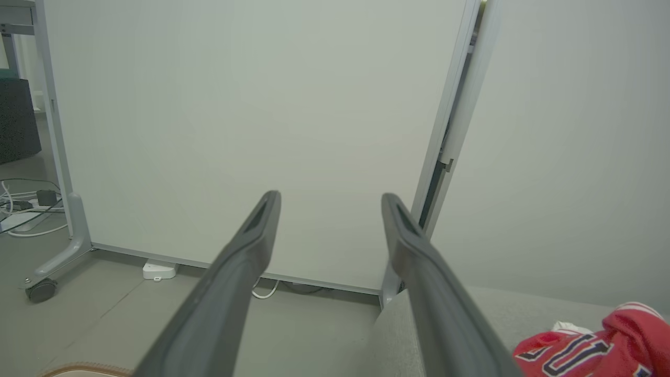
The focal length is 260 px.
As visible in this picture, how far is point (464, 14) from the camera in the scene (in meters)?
0.51

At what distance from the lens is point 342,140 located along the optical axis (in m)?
0.62

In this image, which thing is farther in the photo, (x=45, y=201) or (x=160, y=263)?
(x=45, y=201)

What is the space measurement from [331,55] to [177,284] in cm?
79.5

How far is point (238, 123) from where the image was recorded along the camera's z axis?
2.053 feet

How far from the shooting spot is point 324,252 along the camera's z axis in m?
0.74

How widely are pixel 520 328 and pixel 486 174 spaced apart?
1.275ft

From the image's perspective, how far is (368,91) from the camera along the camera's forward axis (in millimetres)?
580

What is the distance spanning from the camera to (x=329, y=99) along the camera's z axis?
59.2cm

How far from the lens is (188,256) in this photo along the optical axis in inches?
30.60

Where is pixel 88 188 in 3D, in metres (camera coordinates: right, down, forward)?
(-0.708, 0.003, 0.720)

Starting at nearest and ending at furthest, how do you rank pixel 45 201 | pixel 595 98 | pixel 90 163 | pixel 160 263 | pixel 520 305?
pixel 520 305, pixel 595 98, pixel 90 163, pixel 160 263, pixel 45 201

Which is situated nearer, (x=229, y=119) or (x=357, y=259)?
(x=229, y=119)

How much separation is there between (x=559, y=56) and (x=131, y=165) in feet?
3.51

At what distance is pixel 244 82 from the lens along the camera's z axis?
592 mm

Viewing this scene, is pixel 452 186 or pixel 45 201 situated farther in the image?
pixel 45 201

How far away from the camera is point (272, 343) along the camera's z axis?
653 mm

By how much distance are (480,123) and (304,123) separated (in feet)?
1.35

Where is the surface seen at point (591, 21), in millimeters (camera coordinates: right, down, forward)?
(535, -342, 485)

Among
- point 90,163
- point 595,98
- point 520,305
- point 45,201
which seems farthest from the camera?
point 45,201

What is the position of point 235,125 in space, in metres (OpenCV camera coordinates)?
(-0.237, -0.151, 0.628)

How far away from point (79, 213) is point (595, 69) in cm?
139.4

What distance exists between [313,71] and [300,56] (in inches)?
1.67
